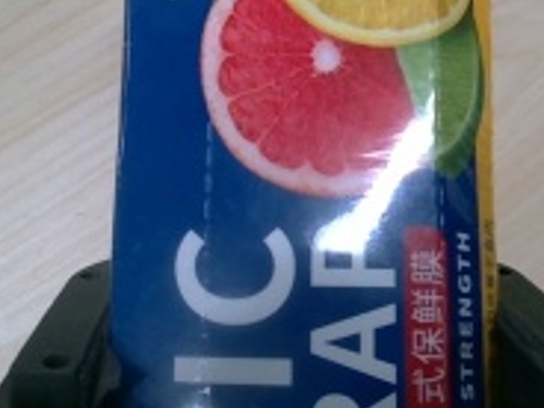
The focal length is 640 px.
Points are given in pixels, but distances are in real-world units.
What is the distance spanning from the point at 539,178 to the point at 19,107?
20.2 cm

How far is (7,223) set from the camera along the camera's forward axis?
224 millimetres

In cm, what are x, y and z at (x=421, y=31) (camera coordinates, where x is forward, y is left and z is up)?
(7.7, -1.7, 2.0)

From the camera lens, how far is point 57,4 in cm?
24.1

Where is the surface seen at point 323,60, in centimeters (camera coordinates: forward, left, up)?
(7.6, -0.6, 1.6)

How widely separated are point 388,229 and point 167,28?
0.114 feet

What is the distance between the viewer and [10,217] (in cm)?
22.5

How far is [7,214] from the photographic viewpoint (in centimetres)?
22.5

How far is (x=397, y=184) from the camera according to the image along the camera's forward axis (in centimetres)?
7.3

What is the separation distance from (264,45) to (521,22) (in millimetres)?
228

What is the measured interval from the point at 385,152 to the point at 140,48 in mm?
31

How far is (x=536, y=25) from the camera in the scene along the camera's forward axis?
0.274 m

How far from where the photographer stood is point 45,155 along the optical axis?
231mm

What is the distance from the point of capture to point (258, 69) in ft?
0.247

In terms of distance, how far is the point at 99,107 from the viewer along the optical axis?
23.7cm

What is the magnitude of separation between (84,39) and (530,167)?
0.590 ft

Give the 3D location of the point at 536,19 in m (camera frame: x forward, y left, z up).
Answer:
(0.275, -0.106, 0.074)
